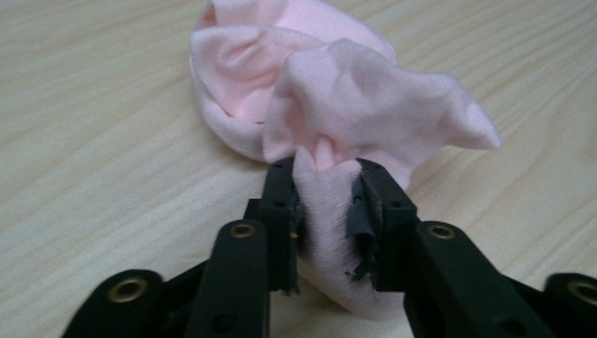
[INFO] depth of the crumpled pink cloth at 331,106: 3.6 in
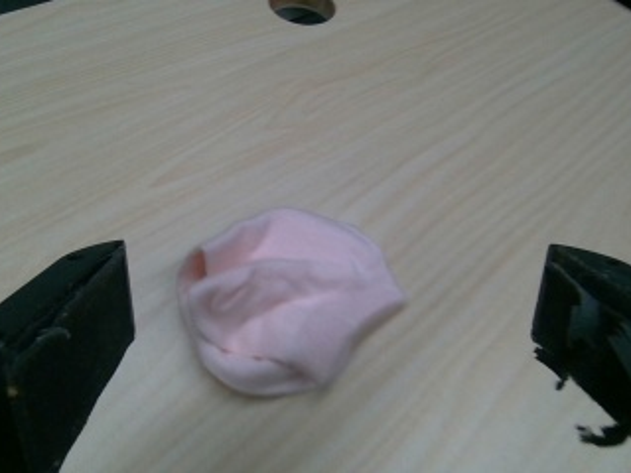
[INFO] depth of the small bunched pink cloth at 286,298: 6.7 in
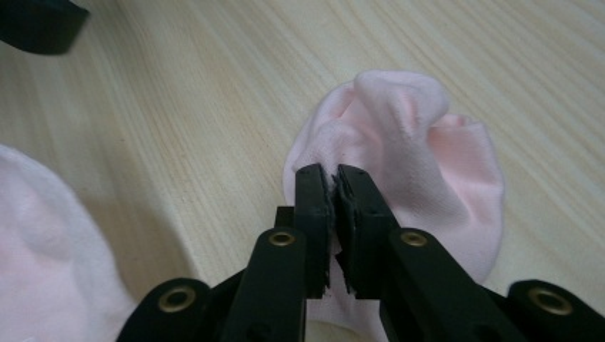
[INFO] depth of the surface at 294,252: 2.5 in
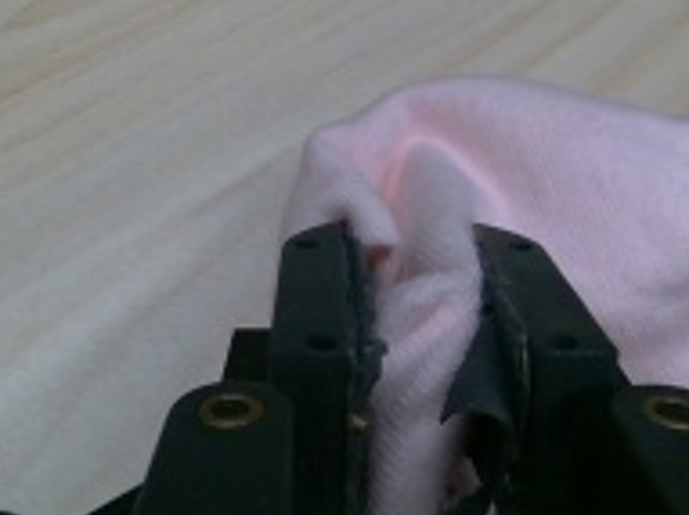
[INFO] depth of the surface at 178,261: 5.7 in
